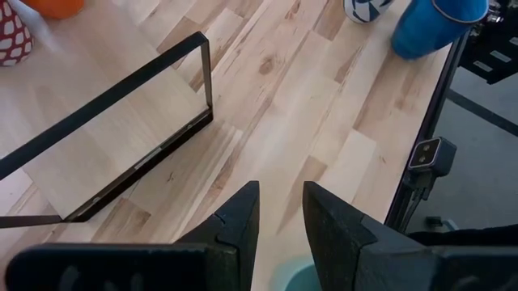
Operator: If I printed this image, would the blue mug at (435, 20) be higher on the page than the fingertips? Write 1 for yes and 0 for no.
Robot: 1
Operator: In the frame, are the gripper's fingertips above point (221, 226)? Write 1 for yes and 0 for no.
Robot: 1
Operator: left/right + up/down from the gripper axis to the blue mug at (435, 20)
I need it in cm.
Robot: right: 22.1cm / up: 9.7cm
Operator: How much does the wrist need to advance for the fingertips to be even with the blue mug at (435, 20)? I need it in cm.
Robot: ~28.6cm
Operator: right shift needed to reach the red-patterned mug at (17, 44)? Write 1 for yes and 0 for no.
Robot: 0
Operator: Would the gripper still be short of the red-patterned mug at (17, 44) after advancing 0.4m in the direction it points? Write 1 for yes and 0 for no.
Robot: 0
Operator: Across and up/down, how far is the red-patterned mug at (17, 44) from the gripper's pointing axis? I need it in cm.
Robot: left: 28.5cm / up: 6.5cm
